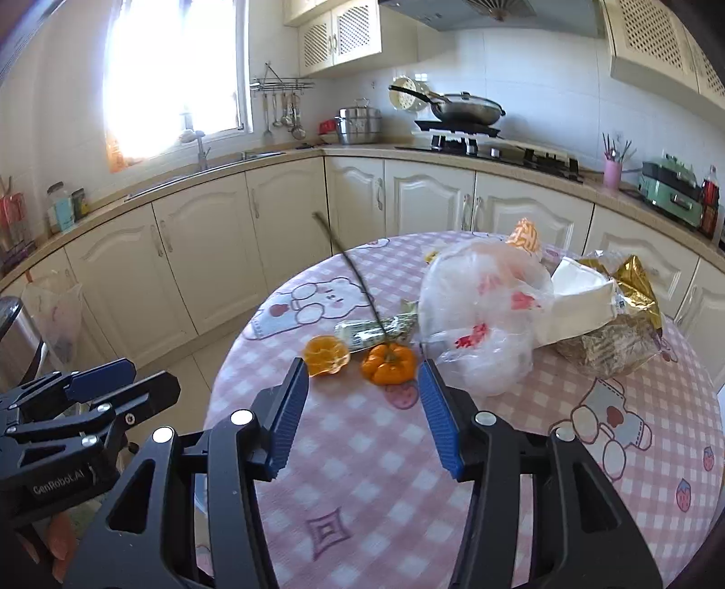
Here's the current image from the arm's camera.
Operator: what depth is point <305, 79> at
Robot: 59.2 inches
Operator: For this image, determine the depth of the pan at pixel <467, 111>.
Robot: 35.6 inches
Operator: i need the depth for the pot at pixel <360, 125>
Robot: 56.6 inches
